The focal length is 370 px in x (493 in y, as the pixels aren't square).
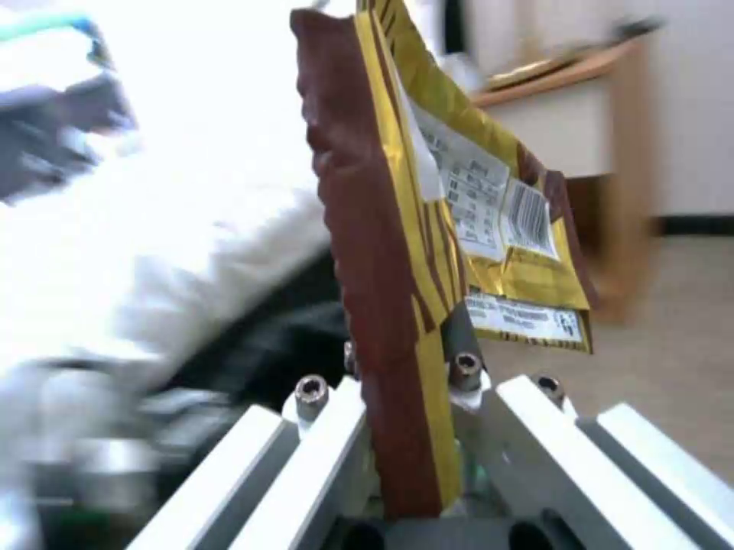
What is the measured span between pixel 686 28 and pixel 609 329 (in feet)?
1.898

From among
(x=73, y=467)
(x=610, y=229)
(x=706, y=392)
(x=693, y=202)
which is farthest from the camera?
(x=693, y=202)

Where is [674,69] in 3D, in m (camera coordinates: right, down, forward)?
(0.771, -0.390, 0.932)

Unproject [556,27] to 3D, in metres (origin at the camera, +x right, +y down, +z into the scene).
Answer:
(0.551, -0.544, 1.080)

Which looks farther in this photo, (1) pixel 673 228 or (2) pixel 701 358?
(1) pixel 673 228

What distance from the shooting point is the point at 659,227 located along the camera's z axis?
1.064 meters

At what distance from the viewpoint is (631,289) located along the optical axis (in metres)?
0.921

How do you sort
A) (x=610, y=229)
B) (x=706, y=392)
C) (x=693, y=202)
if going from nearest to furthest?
(x=706, y=392), (x=610, y=229), (x=693, y=202)

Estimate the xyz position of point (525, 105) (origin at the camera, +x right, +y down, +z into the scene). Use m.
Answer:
(0.343, -0.279, 0.808)

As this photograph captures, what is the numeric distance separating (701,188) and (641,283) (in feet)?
0.833

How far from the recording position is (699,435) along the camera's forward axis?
61.1cm

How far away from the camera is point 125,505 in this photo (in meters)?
0.268

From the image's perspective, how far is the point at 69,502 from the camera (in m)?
0.255

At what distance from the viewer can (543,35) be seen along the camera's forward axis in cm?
111.0

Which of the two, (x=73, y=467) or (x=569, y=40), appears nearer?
(x=73, y=467)

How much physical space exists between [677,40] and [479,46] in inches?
20.69

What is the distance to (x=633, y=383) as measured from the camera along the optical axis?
28.68 inches

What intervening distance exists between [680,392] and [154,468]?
840 mm

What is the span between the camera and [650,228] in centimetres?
105.2

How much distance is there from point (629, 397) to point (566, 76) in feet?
1.583

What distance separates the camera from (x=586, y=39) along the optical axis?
1.038 meters

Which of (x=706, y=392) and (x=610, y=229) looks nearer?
(x=706, y=392)

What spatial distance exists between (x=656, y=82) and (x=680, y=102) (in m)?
0.067
